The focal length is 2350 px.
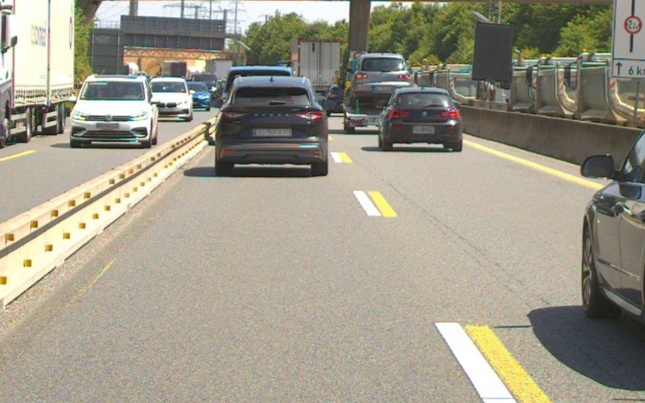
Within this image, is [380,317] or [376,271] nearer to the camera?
[380,317]

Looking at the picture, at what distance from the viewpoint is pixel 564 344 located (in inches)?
543

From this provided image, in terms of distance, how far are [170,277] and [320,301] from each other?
2.05 metres

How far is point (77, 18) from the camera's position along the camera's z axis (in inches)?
2415

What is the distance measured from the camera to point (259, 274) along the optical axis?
725 inches

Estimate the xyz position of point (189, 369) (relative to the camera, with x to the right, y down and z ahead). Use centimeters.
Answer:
(-70, 88, 1244)

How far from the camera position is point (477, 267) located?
63.9 ft

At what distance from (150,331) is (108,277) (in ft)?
12.3

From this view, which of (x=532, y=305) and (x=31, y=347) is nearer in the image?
(x=31, y=347)

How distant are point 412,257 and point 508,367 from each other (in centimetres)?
763

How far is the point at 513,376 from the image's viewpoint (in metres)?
12.3

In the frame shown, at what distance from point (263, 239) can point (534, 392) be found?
1087cm

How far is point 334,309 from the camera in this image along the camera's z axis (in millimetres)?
15924

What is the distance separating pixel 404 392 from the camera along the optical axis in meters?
11.6

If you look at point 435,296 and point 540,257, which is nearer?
point 435,296

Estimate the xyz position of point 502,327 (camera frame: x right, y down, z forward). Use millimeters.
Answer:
(1126, 782, 14759)

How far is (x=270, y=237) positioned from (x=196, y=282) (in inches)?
199

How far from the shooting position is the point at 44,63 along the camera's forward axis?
53298 millimetres

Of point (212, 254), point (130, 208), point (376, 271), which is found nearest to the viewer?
point (376, 271)

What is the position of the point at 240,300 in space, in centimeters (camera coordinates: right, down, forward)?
(-56, 68, 1628)

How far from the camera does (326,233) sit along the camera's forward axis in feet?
76.8

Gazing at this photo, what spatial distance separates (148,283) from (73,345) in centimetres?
418

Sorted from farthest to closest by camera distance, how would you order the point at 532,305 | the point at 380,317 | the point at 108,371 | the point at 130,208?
1. the point at 130,208
2. the point at 532,305
3. the point at 380,317
4. the point at 108,371
